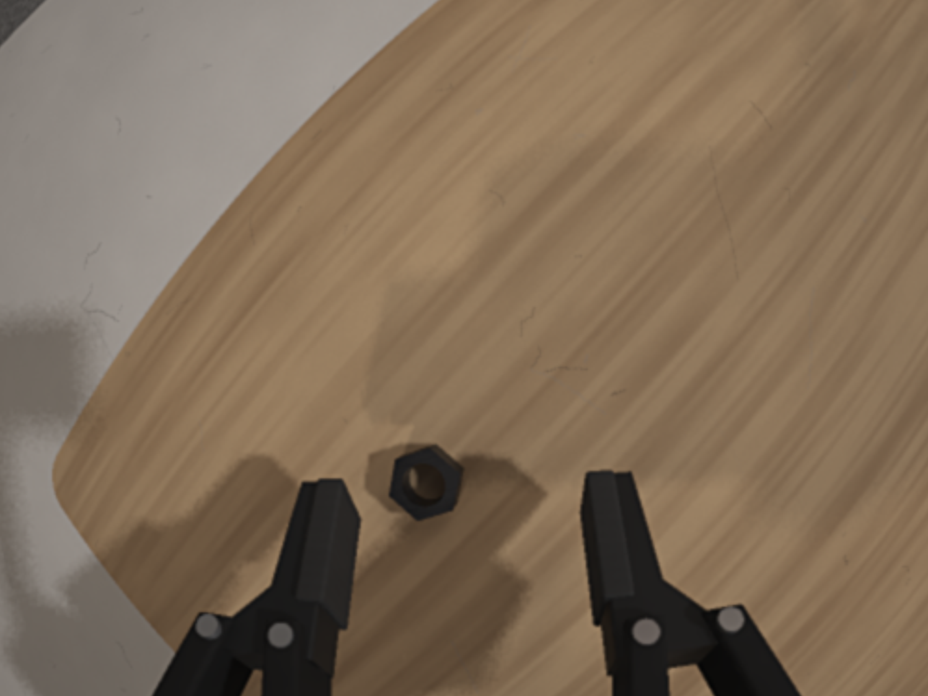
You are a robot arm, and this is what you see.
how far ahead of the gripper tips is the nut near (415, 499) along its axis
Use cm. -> 1.0 centimeters.
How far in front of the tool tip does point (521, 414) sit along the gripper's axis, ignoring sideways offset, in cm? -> 2.7 centimeters.
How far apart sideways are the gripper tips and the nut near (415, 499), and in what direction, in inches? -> Left 0.5 inches.
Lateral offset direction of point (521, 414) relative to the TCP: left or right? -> Right.
